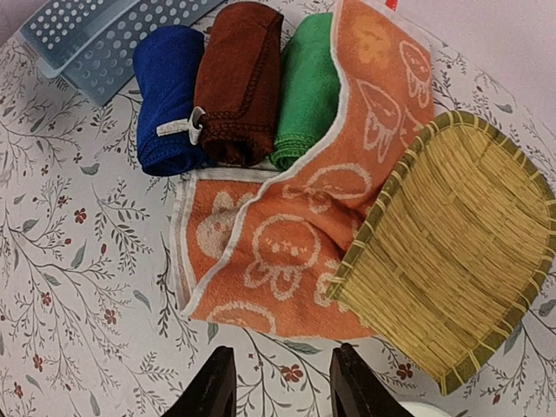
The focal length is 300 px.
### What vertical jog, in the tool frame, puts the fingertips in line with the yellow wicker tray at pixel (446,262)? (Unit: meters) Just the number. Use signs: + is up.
-0.041

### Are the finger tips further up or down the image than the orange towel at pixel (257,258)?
down

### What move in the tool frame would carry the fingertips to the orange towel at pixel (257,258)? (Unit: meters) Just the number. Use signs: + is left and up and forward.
(+0.016, -0.034, +0.110)

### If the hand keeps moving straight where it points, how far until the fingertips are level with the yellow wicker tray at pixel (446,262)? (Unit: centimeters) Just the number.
10.6

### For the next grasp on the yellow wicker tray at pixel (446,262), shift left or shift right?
right

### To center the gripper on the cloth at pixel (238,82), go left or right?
left

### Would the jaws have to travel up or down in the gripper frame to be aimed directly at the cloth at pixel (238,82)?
up

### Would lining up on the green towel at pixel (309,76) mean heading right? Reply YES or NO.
YES

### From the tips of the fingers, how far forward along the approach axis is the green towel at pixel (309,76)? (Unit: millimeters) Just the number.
162

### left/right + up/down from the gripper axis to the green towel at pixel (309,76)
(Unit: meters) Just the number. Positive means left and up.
(-0.022, +0.088)

